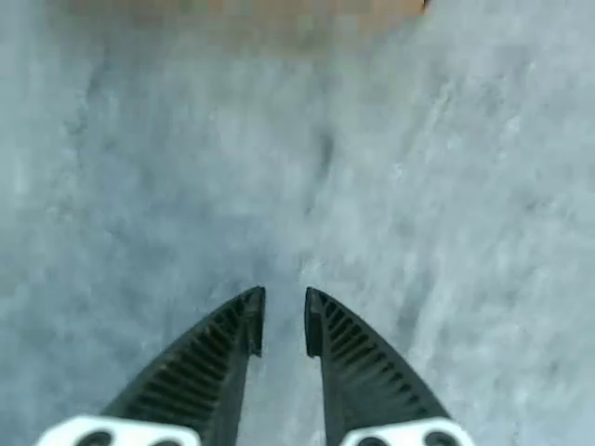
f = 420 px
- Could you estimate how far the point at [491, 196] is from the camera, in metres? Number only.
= 0.156
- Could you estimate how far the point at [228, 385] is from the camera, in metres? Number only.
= 0.091
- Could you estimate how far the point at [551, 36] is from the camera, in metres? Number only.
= 0.169
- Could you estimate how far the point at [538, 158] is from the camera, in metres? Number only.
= 0.160
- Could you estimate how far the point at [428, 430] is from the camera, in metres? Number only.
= 0.076
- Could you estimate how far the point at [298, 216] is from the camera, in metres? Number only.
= 0.149
